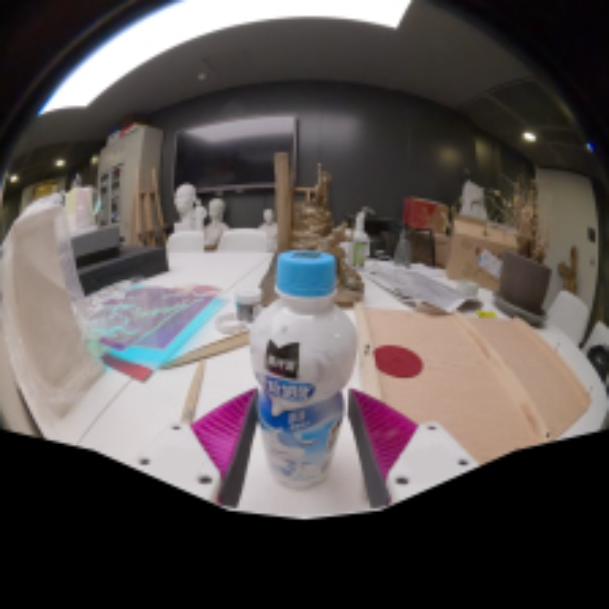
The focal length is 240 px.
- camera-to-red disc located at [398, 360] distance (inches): 14.5
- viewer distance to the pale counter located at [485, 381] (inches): 11.7
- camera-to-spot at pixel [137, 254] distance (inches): 27.5
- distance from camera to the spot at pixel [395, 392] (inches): 11.7
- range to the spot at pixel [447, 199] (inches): 87.9
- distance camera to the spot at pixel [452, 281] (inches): 35.7
